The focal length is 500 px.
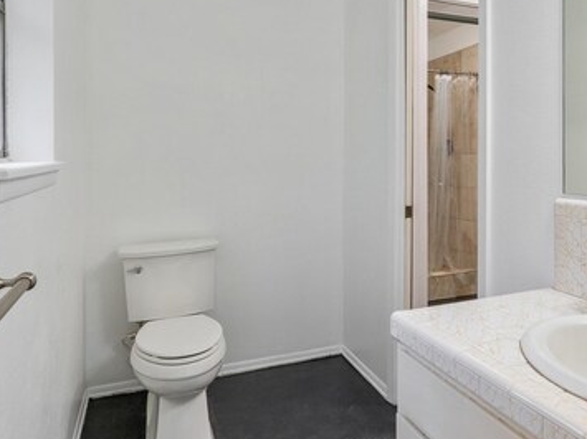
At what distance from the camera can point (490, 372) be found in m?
0.90

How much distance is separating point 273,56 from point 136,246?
1.23 metres

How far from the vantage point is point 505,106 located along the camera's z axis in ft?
5.05

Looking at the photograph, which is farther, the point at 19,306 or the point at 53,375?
the point at 53,375

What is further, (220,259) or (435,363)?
(220,259)

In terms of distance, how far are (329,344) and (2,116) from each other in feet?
6.93

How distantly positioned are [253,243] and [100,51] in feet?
4.09

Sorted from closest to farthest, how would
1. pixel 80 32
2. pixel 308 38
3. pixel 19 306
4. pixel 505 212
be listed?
pixel 19 306 → pixel 505 212 → pixel 80 32 → pixel 308 38

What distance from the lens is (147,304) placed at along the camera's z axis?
2.44m

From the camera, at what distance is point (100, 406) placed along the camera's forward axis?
2571mm

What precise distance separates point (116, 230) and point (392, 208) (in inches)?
54.0

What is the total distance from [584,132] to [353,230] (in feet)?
5.41

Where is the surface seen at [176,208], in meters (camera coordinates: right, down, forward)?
(-0.60, -0.07, 2.67)

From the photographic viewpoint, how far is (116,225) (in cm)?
259

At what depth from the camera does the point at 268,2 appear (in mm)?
2683

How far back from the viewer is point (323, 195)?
2.91 meters

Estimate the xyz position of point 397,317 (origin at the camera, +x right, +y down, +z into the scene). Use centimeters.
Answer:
(25, 23, 120)

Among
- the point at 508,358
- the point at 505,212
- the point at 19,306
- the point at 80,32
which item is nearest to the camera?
the point at 508,358

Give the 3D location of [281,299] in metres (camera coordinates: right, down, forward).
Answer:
(-0.05, 0.45, 2.90)

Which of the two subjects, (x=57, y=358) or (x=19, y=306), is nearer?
(x=19, y=306)

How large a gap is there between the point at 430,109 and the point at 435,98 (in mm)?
88

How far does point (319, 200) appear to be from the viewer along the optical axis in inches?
115

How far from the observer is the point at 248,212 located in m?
2.79
